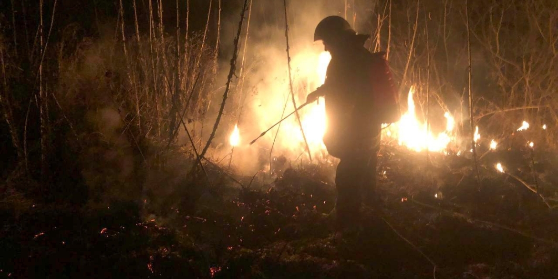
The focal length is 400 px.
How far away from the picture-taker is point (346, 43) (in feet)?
10.3

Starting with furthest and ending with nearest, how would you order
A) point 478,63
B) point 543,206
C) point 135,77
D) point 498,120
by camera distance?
point 478,63, point 498,120, point 135,77, point 543,206

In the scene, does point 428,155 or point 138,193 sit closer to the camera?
point 138,193

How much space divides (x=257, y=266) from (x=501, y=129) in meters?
5.12

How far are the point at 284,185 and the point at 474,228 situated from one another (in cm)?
197

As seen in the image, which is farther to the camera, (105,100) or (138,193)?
(105,100)

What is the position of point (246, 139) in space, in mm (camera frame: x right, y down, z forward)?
(-530, 8, 6512)

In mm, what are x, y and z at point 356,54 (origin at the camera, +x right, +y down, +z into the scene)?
(610, -664, 3137)

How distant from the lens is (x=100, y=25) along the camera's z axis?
7191 mm

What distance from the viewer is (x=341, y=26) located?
10.5 feet

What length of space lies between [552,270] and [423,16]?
6.22m

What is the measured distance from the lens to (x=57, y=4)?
21.4ft

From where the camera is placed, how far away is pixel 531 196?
3.95m

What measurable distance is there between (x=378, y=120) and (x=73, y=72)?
3789 millimetres

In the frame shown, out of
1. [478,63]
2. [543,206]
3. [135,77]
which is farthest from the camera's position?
[478,63]

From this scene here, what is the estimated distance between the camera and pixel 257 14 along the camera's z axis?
7746 mm

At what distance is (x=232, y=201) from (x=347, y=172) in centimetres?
134

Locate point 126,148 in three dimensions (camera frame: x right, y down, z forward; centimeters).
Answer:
(-169, 10, 446)

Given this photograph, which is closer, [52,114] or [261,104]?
[52,114]

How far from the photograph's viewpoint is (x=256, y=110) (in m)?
6.92

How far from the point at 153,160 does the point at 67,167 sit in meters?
0.83

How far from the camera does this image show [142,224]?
3.48 m

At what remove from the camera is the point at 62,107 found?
4.36 m
